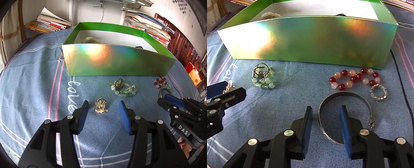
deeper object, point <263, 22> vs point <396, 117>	point <263, 22>
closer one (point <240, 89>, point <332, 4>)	point <240, 89>
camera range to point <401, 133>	97 mm
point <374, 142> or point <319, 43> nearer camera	point <374, 142>
